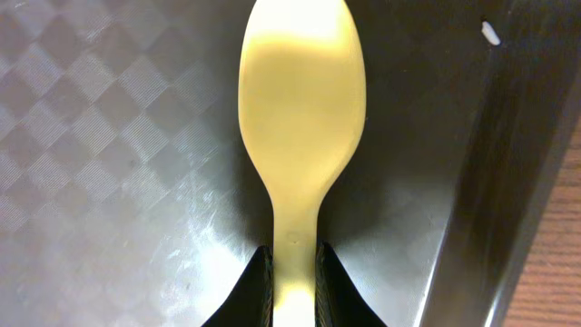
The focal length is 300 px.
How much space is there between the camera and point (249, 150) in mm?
83

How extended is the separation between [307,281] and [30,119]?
10.6 cm

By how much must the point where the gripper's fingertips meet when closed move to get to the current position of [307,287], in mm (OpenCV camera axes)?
(6, 3, -7)

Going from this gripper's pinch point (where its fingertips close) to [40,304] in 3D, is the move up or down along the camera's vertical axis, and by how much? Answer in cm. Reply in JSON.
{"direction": "down", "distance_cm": 2.3}

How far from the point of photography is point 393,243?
3.88 inches

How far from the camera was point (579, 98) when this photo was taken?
0.08m

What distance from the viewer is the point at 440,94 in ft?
0.28

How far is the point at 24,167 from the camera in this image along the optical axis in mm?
104

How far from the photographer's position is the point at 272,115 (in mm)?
81

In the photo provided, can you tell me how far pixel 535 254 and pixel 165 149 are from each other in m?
0.13

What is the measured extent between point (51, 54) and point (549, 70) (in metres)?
0.15

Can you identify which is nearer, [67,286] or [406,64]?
[406,64]

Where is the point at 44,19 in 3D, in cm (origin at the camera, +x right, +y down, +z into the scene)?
(-7.5, -4.4, 9.0)

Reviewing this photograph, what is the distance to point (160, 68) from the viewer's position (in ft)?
0.30

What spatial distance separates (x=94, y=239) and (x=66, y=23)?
0.243 ft

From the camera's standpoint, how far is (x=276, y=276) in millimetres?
88

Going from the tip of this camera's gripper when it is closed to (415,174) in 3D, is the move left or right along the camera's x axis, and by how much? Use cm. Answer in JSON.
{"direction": "right", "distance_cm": 4.0}

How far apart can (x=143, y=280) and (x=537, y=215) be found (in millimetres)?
139

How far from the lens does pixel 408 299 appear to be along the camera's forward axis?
0.339ft

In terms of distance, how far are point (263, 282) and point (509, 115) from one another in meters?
0.09

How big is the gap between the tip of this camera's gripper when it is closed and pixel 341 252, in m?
0.02

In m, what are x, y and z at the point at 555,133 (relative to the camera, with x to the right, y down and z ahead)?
(0.079, -0.009, 0.087)

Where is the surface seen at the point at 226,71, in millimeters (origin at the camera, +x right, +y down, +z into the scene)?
(-19, -28, 89)

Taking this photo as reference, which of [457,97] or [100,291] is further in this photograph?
[100,291]
